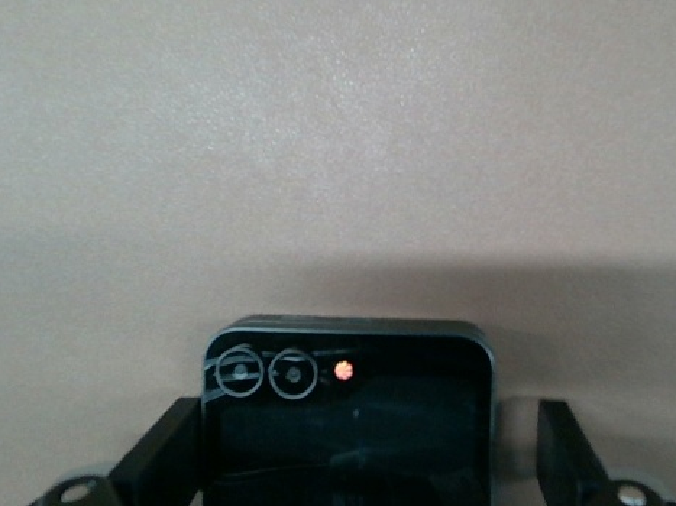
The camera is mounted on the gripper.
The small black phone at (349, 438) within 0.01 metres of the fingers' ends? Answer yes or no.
No
